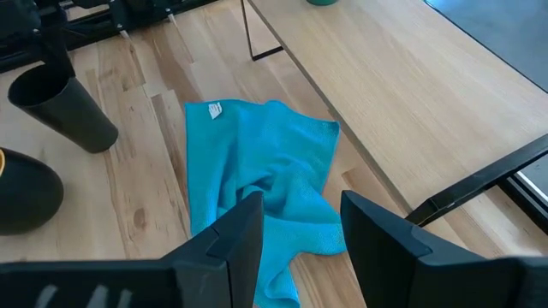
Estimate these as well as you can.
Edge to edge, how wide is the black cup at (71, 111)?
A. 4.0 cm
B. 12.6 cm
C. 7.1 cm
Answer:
C
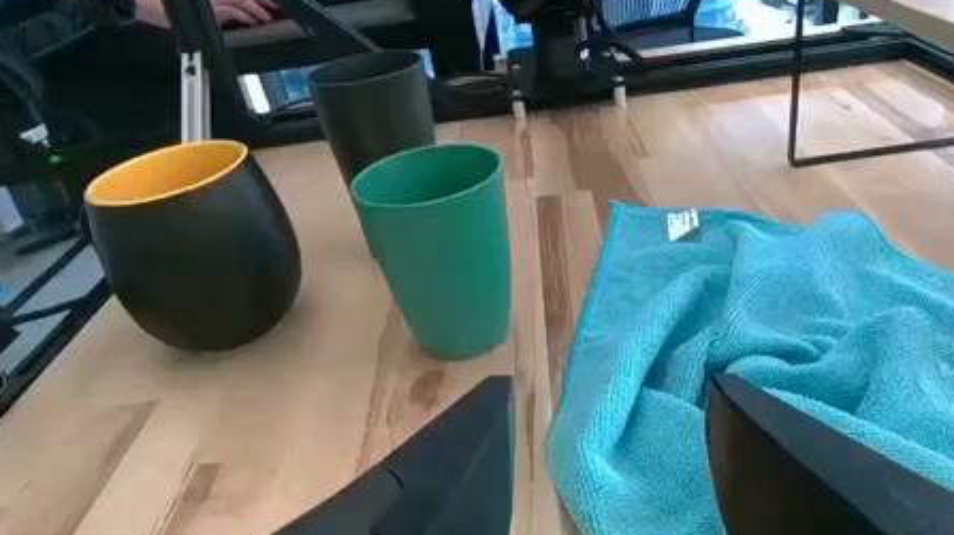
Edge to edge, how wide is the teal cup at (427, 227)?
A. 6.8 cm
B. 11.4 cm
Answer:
A
